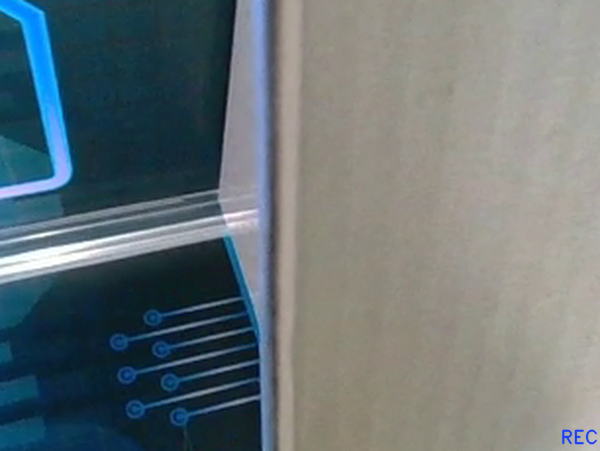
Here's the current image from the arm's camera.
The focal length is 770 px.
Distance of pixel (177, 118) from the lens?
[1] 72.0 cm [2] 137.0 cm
1
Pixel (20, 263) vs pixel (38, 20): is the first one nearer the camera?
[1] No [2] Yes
1
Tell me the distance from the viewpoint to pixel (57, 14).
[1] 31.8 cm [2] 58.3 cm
2
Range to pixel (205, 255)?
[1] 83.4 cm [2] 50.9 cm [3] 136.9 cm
1
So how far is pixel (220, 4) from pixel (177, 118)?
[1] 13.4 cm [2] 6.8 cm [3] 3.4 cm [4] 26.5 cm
1
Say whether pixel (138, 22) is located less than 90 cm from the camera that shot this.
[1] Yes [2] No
1
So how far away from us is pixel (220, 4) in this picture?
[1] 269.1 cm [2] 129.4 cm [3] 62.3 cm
3
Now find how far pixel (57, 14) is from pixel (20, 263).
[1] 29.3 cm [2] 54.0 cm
1
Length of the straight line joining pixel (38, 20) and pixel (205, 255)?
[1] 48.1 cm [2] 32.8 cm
2
